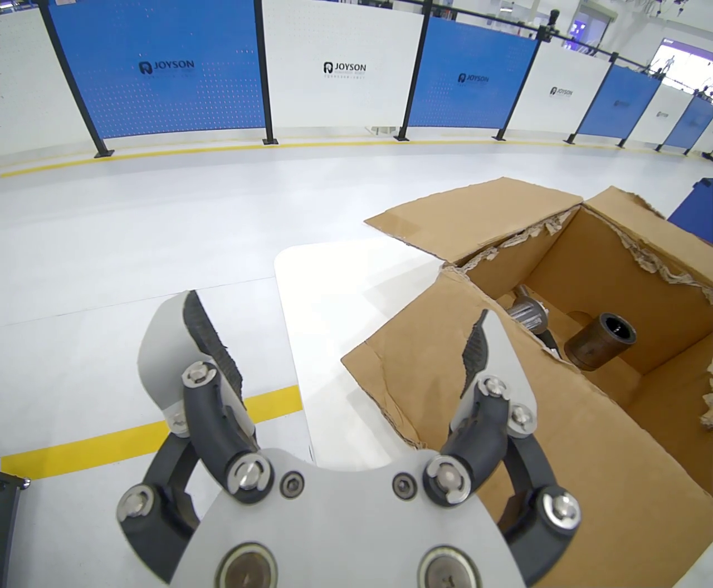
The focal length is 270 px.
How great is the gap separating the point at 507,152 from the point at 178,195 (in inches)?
135.06

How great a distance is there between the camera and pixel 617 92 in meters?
3.215

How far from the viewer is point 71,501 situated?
686 millimetres

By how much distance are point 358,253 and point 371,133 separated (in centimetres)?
284.1

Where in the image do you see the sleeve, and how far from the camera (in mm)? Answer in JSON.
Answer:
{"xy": [600, 339], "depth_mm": 319}

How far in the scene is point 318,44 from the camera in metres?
2.018

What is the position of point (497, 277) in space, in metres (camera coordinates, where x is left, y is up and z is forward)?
(-0.192, 0.029, 0.335)

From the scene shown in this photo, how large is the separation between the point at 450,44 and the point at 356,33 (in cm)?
96.6

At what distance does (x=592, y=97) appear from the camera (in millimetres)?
3229

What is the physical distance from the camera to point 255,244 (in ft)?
4.881

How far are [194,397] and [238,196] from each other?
1.992 metres

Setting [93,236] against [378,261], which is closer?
[378,261]

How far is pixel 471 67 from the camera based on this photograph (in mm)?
2549

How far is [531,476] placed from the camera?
0.070m

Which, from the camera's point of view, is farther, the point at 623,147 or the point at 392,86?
the point at 623,147

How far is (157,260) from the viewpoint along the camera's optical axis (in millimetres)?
1332

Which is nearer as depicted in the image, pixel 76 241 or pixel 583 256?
pixel 583 256

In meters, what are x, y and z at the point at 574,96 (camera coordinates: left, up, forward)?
(-2.962, 2.657, 3.160)
